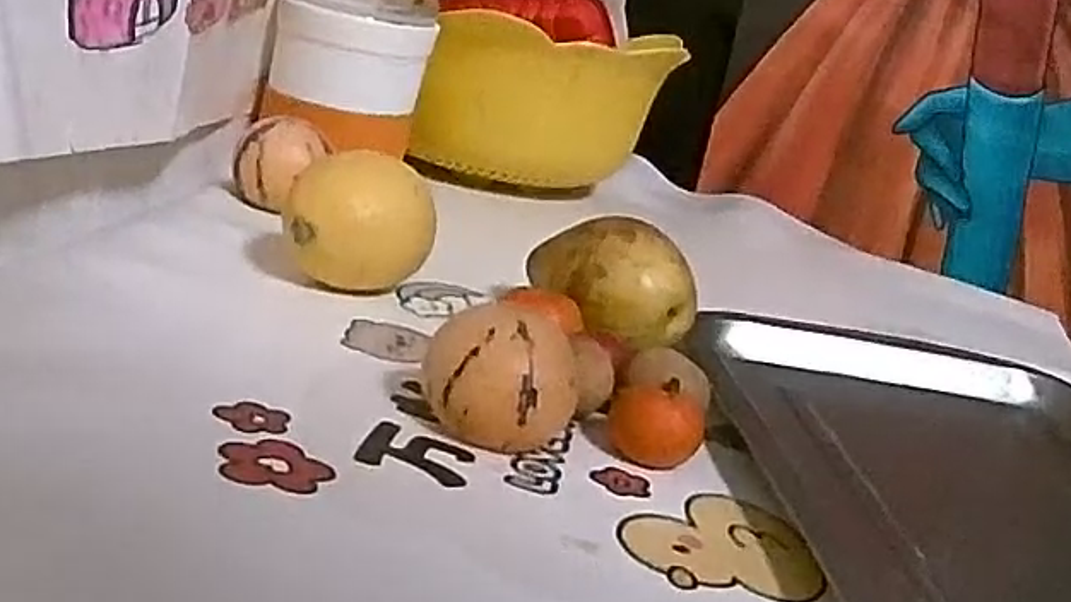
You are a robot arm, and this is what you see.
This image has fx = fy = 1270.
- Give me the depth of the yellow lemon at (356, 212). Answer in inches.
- Relative to the camera, the yellow lemon at (356, 212) sits at a depth of 18.1 inches.
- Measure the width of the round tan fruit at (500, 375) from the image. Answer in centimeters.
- To fit around the round tan fruit at (500, 375), the fingers should spread 4.4 centimeters.
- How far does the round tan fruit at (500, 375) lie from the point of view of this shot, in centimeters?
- Measured from the camera, the round tan fruit at (500, 375) is 35.4 centimeters away.
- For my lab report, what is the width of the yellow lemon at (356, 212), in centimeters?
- Edge to edge, the yellow lemon at (356, 212) spans 5.6 centimeters.
